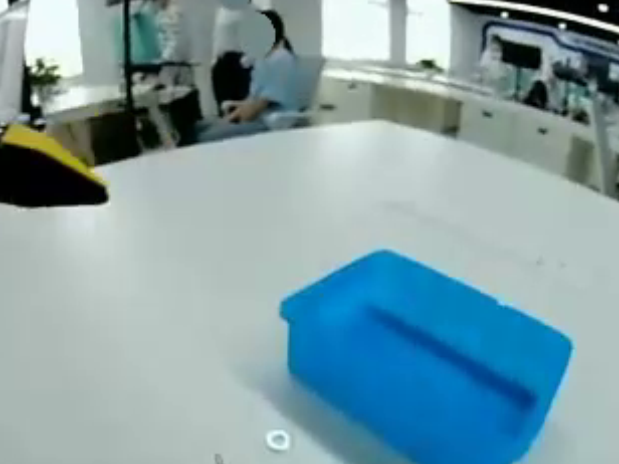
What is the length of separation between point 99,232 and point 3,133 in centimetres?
35.2

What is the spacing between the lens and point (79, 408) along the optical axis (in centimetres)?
22.3

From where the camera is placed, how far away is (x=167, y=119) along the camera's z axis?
2256 mm

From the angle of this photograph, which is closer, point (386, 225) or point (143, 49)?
point (386, 225)

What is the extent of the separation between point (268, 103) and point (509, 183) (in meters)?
1.770

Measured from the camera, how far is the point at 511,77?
15.788ft

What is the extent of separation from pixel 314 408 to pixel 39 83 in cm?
330.4

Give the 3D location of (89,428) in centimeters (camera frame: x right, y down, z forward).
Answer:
(-13.0, 11.8, 21.1)

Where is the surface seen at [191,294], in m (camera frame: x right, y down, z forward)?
(-0.101, 0.053, 0.354)

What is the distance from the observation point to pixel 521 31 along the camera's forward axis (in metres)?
4.979

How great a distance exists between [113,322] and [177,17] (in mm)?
2459

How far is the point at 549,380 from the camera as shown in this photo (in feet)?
0.751

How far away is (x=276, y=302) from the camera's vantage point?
0.351 m

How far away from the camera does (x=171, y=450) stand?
0.677 ft

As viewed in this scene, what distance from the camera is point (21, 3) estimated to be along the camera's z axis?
59.0cm

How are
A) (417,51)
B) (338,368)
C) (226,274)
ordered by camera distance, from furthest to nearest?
(417,51) > (226,274) > (338,368)

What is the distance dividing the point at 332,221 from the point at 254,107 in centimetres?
192.9

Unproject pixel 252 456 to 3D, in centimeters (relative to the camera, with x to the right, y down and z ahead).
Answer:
(-2.8, 12.4, 21.0)

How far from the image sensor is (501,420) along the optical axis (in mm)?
242

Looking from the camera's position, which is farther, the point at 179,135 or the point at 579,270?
the point at 179,135

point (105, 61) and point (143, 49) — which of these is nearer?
point (143, 49)

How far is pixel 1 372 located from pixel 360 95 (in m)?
3.331

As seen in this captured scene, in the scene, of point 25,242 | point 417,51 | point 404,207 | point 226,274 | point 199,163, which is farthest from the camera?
point 417,51
